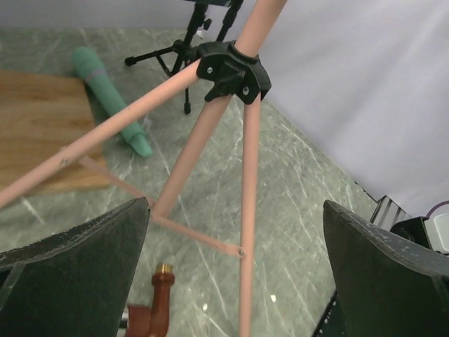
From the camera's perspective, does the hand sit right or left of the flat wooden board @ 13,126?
right

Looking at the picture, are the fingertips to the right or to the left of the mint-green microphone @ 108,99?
right

